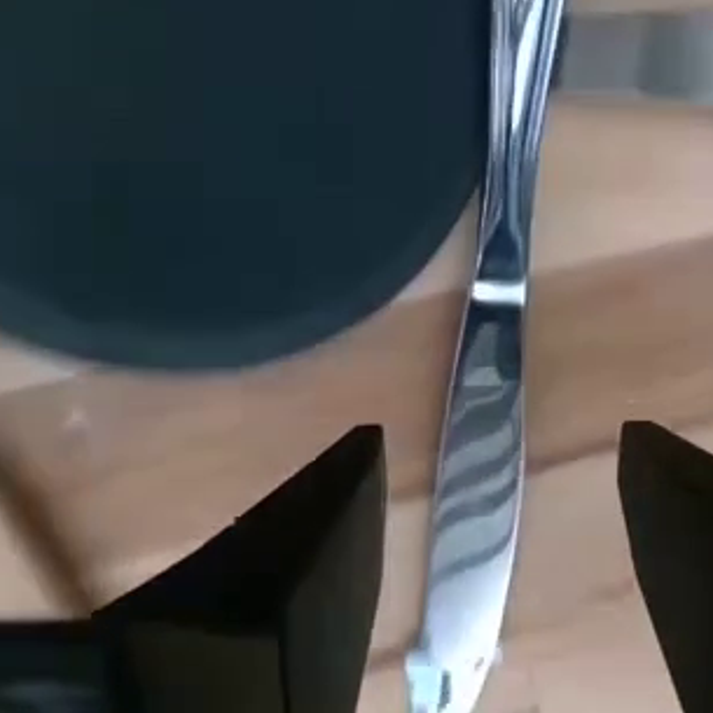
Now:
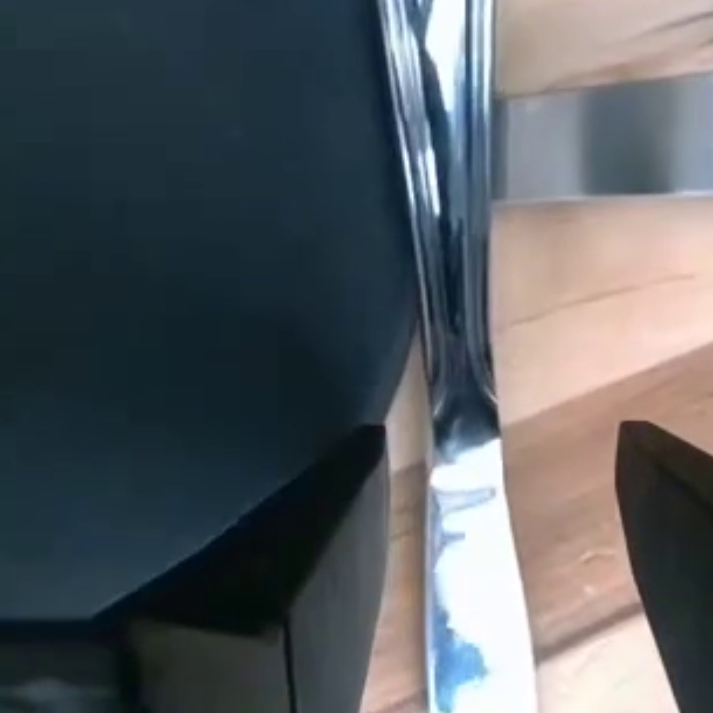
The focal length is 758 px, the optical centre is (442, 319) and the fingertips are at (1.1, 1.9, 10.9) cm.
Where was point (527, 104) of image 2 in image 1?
[588, 28]
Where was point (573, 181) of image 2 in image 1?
[631, 80]
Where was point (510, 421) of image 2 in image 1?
[539, 271]
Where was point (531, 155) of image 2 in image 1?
[593, 61]
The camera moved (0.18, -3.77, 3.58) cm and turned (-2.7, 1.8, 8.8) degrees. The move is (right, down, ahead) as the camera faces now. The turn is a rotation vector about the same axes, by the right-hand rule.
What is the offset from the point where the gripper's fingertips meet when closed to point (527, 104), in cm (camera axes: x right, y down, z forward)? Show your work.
Match in image 1: (588, 28)
Lens distortion: small
Without the rotation = (588, 28) rotated by (2.7, -1.8, -8.8) degrees = (517, -30)
Disparity in y = -30 - 104 = -134 px
Pixels from centre = -30 - 319 = -349 px
Depth = (focal length * move down - pixels from centre * move ahead) / disparity = (758 * (-3.77) - (-349) * 3.58) / (-134) = (-2857.66 - (-1249.42)) / (-134) = -1608.24 / (-134) = 12.0 cm
Right of the camera = (x - centre x) * depth / focal length = (527 - 442) * 12.0 / 758 = 1.3 cm
Down from the camera = (y - centre y) * depth / focal length = (104 - 319) * 12.0 / 758 = -3.4 cm
From the fingertips = (right, down, depth) - fingertips = (1.3, -3.4, 12.0) - (1.1, 1.9, 10.9) = (0.2, -5.3, 1.1) cm
If I closed now, would that point be between the fingertips? no
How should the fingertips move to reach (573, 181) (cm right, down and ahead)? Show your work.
Match in image 1: (631, 80)
Lens distortion: small
Without the rotation = (631, 80) rotated by (2.7, -1.8, -8.8) degrees = (567, 17)
Disparity in y = 17 - 181 = -164 px
Pixels from centre = 17 - 319 = -302 px
Depth = (focal length * move down - pixels from centre * move ahead) / disparity = (758 * (-3.77) - (-302) * 3.58) / (-164) = (-2857.66 - (-1081.16)) / (-164) = -1776.5 / (-164) = 10.8 cm
Right of the camera = (x - centre x) * depth / focal length = (573 - 442) * 10.8 / 758 = 1.9 cm
Down from the camera = (y - centre y) * depth / focal length = (181 - 319) * 10.8 / 758 = -2.0 cm
From the fingertips = (right, down, depth) - fingertips = (1.9, -2.0, 10.8) - (1.1, 1.9, 10.9) = (0.8, -3.9, -0.1) cm
If I closed now, would that point be between the fingertips? no
